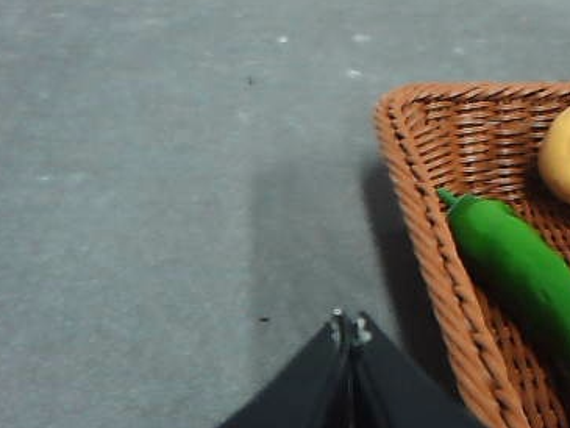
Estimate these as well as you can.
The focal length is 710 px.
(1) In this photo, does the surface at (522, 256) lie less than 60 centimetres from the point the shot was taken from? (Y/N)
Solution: Y.
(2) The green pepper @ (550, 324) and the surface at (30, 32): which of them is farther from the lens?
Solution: Farther: the surface at (30, 32)
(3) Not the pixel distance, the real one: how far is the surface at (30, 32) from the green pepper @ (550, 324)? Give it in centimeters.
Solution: I get 46.9 centimetres.
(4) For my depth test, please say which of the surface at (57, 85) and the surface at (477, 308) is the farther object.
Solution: The surface at (57, 85) is further away.
